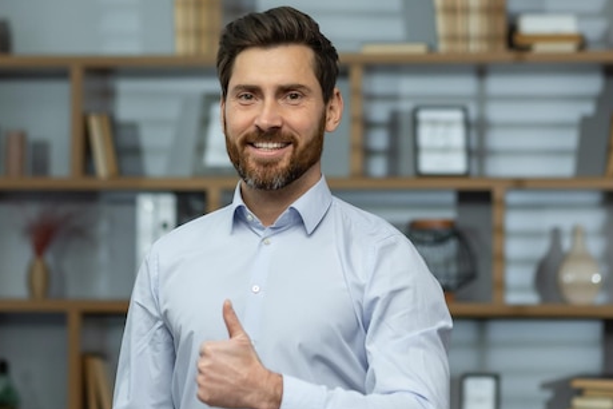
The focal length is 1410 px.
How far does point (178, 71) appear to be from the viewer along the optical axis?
4854 mm

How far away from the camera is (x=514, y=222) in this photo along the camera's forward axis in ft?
15.7

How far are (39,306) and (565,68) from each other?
192cm

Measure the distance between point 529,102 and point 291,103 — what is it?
10.0 feet

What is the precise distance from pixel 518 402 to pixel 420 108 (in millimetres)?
1043

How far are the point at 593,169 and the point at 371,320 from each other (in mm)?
3078

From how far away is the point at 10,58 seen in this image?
4.68 meters

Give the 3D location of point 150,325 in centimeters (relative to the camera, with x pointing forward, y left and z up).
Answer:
(194, 22, -17)

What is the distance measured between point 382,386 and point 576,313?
2.85m

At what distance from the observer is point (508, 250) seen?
4.80 meters

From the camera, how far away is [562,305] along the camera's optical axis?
4.52 m

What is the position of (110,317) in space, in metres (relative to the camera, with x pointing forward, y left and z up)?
(4.88, 0.68, -0.39)

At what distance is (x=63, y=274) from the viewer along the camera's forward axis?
494 centimetres

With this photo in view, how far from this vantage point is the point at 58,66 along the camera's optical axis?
470 centimetres

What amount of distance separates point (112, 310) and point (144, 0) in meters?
1.12

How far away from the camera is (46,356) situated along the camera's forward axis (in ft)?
16.1

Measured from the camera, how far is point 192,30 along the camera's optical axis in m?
4.70

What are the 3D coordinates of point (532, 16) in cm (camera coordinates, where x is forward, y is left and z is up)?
(462, -74, 61)

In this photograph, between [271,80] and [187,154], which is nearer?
[271,80]

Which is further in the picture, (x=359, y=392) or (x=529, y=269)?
(x=529, y=269)

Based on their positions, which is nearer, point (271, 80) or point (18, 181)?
point (271, 80)
